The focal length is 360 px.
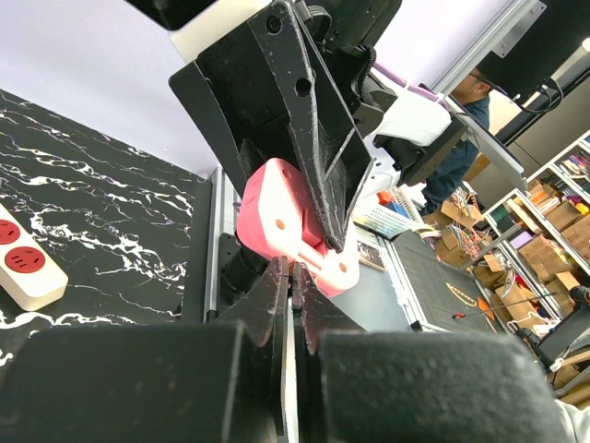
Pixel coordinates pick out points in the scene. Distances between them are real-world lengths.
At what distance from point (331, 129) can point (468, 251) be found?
3.75 m

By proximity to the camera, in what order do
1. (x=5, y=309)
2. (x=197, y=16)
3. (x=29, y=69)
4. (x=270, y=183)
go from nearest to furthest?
1. (x=270, y=183)
2. (x=197, y=16)
3. (x=5, y=309)
4. (x=29, y=69)

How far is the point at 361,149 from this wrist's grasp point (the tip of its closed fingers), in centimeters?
9.8

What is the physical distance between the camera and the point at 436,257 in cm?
357.0

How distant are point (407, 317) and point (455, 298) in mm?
2598

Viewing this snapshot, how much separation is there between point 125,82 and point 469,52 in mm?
661

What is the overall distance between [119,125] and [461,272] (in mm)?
3717

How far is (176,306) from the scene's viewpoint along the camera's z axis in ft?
1.68

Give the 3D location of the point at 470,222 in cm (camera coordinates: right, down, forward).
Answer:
(183.5, -2.2, 376.5)

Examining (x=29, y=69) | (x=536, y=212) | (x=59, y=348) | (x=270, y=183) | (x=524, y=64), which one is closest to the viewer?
(x=59, y=348)

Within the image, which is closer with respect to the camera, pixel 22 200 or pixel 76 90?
pixel 22 200

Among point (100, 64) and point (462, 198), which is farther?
point (462, 198)

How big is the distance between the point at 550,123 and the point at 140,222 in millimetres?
4495

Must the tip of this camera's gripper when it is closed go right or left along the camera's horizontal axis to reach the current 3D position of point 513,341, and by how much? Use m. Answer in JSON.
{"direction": "right", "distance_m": 0.023}

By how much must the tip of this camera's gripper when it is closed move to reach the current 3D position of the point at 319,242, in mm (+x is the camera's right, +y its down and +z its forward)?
(13, -11, 23)

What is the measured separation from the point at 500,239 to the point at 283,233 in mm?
4075

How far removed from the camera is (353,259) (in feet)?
0.64

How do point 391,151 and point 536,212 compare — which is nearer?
point 391,151

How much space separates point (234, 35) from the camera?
187mm

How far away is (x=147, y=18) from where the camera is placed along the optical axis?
59.9 centimetres

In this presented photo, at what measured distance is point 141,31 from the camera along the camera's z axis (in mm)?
610

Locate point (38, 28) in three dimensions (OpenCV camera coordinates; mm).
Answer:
(-422, -321, 582)

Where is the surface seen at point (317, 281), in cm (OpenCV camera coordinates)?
(1.0, 2.7, 17.1)

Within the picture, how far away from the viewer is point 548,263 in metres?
3.28

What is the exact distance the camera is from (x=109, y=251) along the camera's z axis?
50.6 centimetres

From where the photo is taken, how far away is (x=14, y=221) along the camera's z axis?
42.1 cm

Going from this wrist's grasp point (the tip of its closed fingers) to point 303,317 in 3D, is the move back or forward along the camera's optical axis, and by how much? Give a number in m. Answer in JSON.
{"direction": "back", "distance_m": 0.061}
